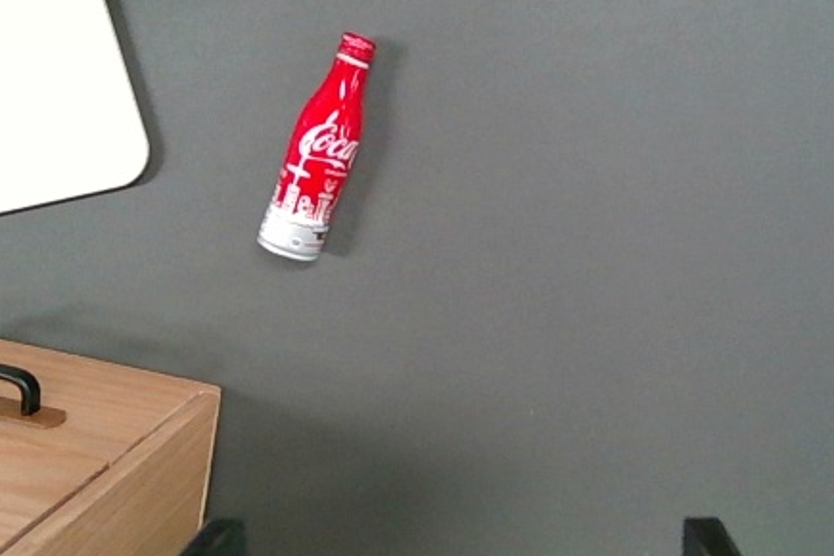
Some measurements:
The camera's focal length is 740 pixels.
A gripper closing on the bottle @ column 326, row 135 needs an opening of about 5.1 centimeters.
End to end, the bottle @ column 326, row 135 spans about 18.8 centimeters.
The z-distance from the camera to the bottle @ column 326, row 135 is 58.9 centimeters.
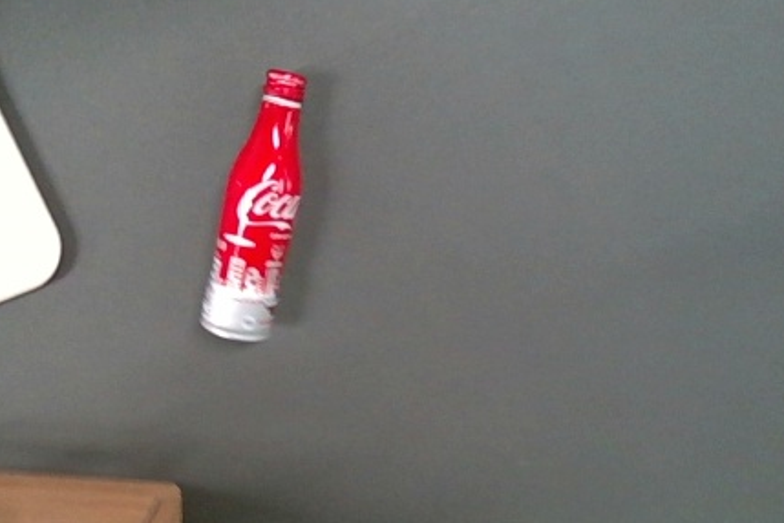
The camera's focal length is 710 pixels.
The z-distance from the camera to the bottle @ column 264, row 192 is 47.6 centimeters.
